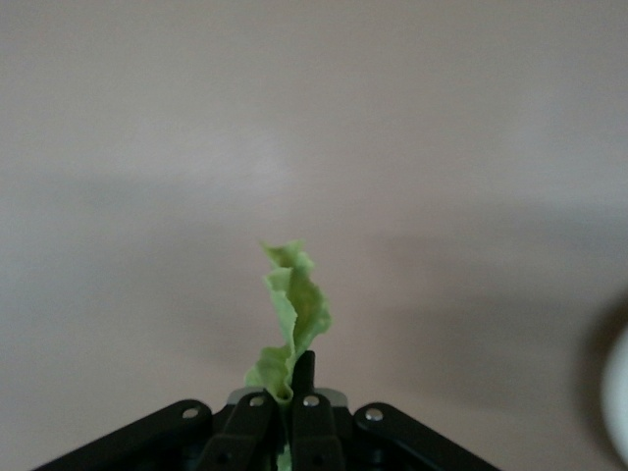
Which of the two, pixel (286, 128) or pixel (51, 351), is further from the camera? The more distant is pixel (51, 351).
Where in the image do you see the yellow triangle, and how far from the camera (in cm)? I can't see the yellow triangle here.
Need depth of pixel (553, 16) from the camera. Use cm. 28.6 cm, roughly.
